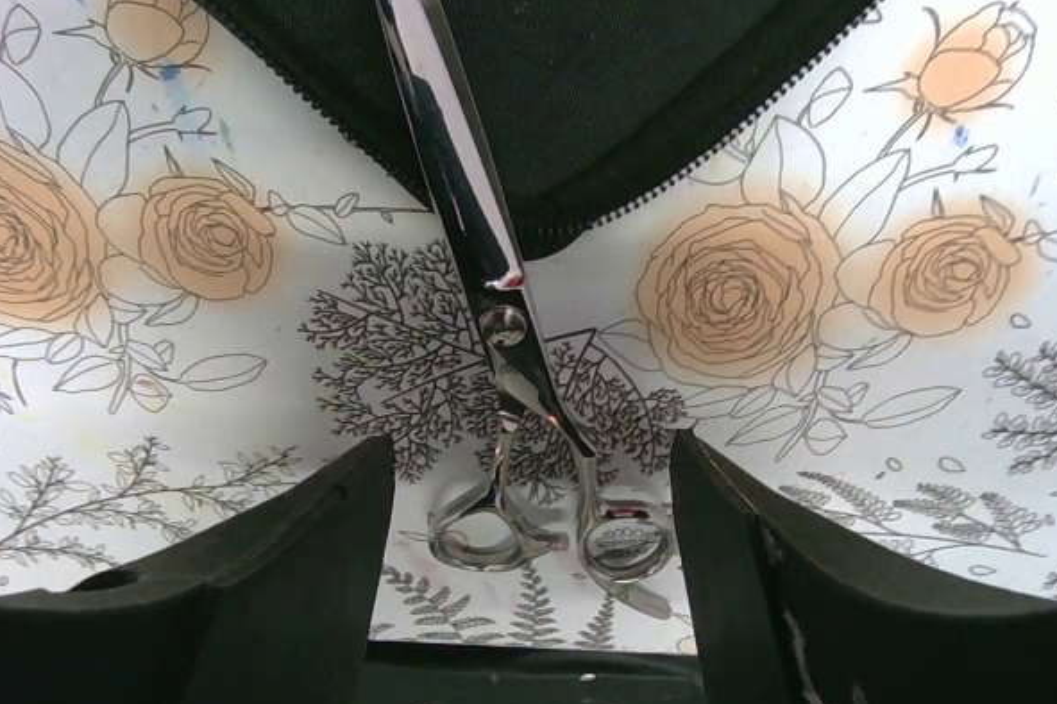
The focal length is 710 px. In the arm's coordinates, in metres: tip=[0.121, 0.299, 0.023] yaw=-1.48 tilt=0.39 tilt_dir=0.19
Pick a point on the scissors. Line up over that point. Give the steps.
Scissors: at (623, 536)
Spot straight below the gripper: (534, 429)
Error right in the image: about 0.022 m
Error up in the image: about -0.032 m
Image right, in the arm's axes = (cos(yaw), sin(yaw)) = (cos(-1.48), sin(-1.48)) = (0.091, -0.996)
Image up, in the arm's axes = (-sin(yaw), cos(yaw)) = (0.996, 0.091)
Move = error right * image right + error up * image up = 0.022 * (0.091, -0.996) + (-0.032) * (0.996, 0.091) = (-0.030, -0.025) m
Target = tip + move = (0.121, 0.299) + (-0.030, -0.025) = (0.091, 0.274) m
Length of the move = sqrt((-0.030)^2 + (-0.025)^2) = 0.039 m
Already lined up (within 0.02 m)? 0.039 >= 0.02, so no
